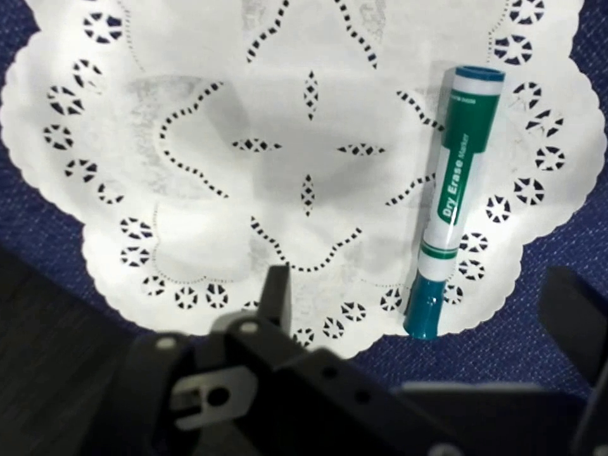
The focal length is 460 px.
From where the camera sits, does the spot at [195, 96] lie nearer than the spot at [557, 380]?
yes
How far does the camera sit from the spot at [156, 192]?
~21.4 cm
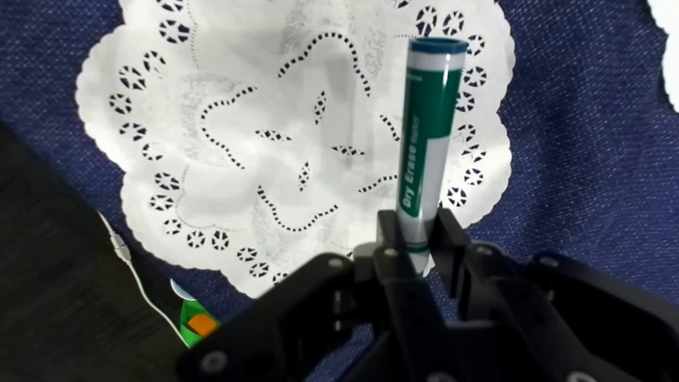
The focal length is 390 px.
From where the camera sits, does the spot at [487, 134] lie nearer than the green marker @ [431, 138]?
no
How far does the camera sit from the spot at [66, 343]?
~124.9 cm
